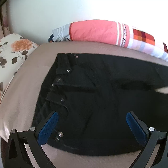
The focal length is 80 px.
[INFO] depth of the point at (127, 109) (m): 0.205
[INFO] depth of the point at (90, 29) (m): 0.410
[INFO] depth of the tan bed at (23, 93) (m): 0.257
